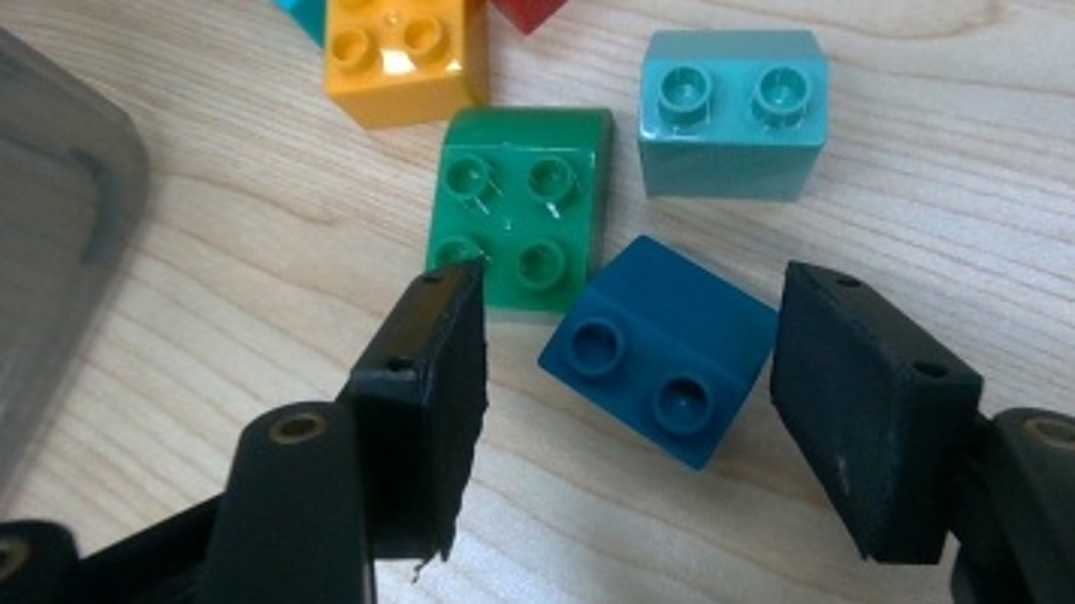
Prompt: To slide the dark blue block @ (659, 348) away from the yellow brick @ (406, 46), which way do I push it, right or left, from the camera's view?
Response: Right

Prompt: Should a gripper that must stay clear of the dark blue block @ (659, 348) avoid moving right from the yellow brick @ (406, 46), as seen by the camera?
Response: Yes

